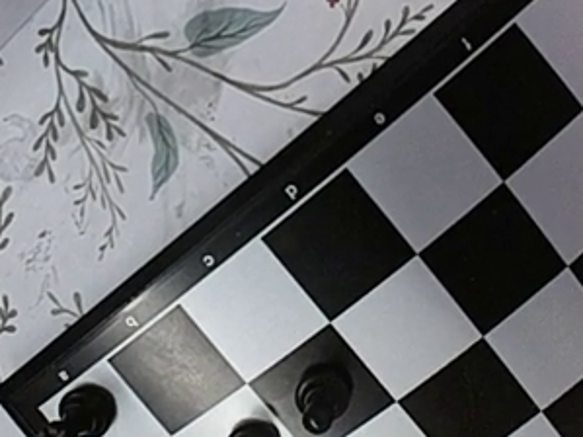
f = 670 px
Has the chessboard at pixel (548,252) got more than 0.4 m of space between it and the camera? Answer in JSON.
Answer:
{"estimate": false}
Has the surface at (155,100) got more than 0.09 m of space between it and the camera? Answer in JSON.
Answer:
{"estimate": true}
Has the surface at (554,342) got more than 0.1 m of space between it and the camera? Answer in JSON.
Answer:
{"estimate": true}
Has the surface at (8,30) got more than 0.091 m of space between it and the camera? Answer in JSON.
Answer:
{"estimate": true}
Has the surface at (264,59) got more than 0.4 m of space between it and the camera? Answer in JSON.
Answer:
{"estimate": false}
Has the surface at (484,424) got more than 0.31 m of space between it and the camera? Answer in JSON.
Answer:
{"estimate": false}
